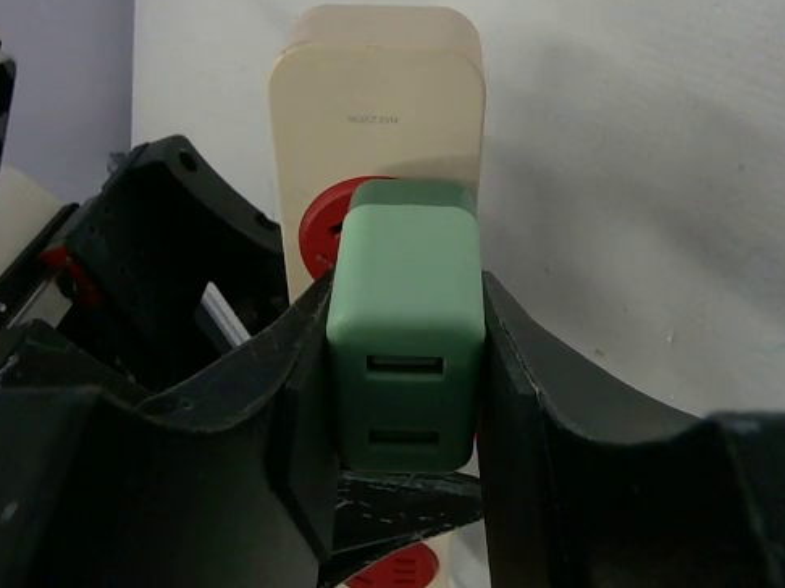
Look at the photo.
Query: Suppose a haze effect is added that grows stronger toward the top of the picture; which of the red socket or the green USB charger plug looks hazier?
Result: the red socket
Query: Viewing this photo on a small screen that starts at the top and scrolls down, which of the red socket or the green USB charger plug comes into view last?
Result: the green USB charger plug
